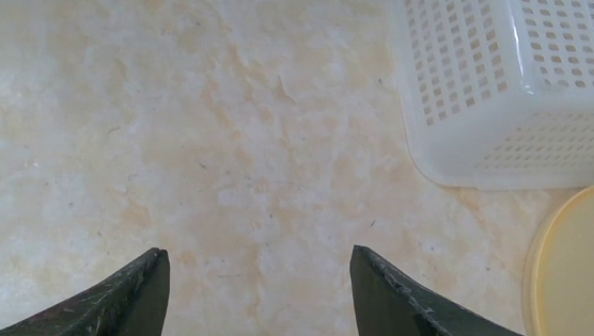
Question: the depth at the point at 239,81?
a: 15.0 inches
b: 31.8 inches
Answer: a

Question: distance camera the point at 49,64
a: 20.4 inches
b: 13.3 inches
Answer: b

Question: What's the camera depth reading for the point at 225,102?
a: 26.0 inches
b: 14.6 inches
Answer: b

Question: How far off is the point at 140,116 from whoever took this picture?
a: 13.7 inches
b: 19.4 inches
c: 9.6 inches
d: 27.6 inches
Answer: a

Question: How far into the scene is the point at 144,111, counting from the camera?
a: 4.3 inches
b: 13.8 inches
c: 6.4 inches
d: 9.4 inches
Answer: b

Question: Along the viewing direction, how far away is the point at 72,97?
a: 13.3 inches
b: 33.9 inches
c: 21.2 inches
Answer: a

